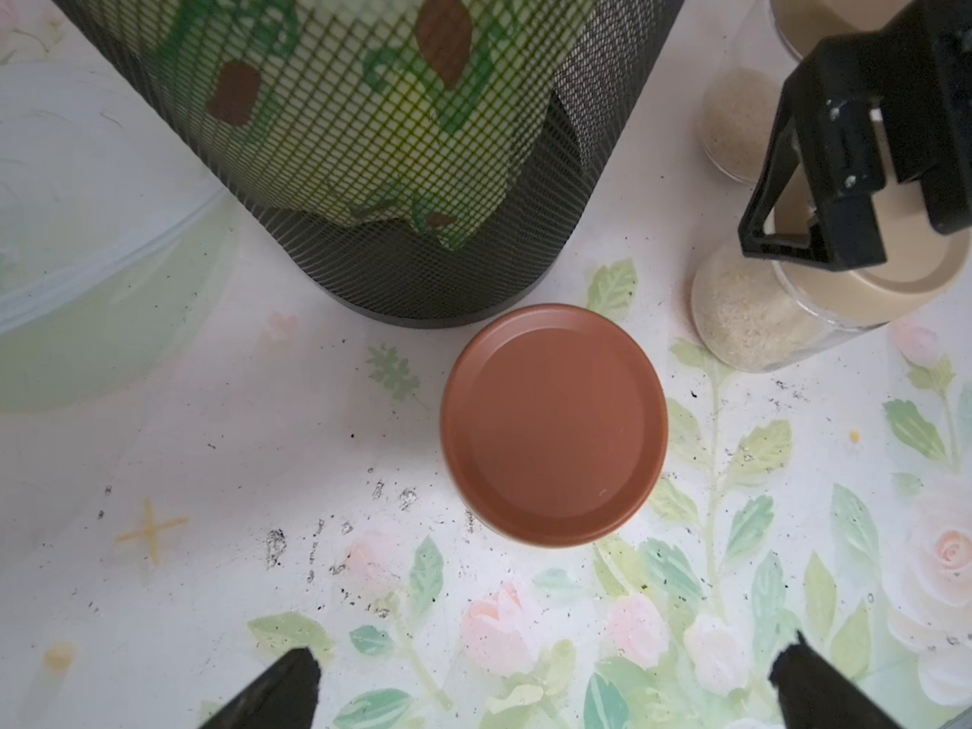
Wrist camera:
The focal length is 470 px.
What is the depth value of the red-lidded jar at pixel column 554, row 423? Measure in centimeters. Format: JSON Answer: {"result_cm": 16}
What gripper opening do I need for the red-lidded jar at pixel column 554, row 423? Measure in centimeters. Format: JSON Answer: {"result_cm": 8}
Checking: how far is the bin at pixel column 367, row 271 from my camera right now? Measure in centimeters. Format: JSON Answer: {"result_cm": 22}
